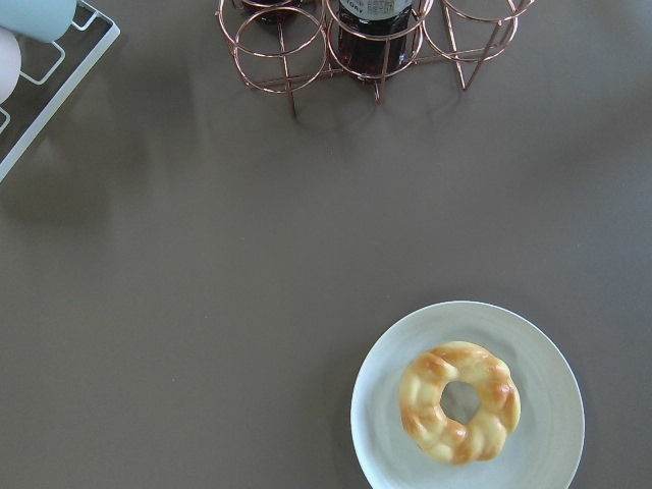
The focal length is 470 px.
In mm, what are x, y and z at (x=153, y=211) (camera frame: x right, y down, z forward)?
(-173, -36, 473)

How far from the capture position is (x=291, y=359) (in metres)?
0.45

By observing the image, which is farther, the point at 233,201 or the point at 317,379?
the point at 233,201

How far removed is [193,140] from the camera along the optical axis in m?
0.48

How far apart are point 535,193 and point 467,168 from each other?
70 millimetres

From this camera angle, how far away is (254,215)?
0.47 metres

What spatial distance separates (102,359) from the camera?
1.479 ft

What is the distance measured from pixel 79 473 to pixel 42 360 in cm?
11.1

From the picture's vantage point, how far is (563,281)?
45.1 cm

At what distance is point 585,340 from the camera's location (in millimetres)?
443

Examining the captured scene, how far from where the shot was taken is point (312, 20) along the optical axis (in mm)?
502

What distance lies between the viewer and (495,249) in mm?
458

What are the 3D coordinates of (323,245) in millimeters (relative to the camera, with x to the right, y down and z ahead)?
(-3, -2, 464)

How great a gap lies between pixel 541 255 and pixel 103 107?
0.47 meters

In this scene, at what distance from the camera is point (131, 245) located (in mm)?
468

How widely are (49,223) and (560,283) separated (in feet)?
1.66

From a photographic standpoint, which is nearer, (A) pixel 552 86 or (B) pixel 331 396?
(B) pixel 331 396

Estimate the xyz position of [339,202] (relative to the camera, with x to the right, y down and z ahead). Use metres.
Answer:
(0.013, -0.045, 0.470)

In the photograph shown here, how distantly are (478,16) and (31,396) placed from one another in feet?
1.92

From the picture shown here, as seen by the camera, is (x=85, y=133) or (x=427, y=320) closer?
(x=427, y=320)
